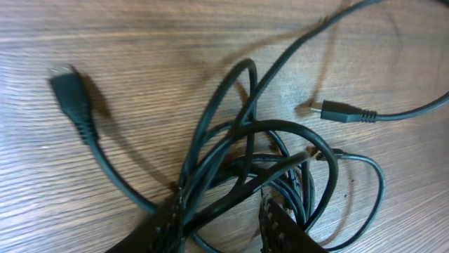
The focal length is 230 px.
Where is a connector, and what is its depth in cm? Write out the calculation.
Location: (66, 81)
Endpoints: (58, 66), (92, 140)
Apparent span = √((92 - 58)² + (140 - 66)²) = 81 px
Actual span ≈ 4.5 cm
Distance from the camera = focal length × actual span / apparent span = 230 × 4.5 / 81 = 12.8 cm
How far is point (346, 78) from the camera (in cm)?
22.4
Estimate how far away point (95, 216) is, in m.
0.141
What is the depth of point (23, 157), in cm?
12.1
